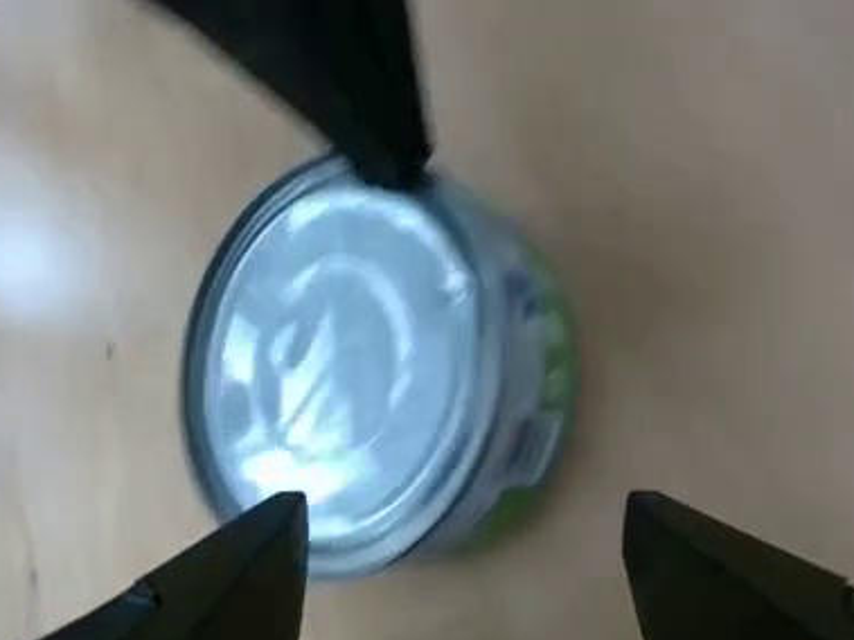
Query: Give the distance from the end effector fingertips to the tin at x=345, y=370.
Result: approx. 47 mm
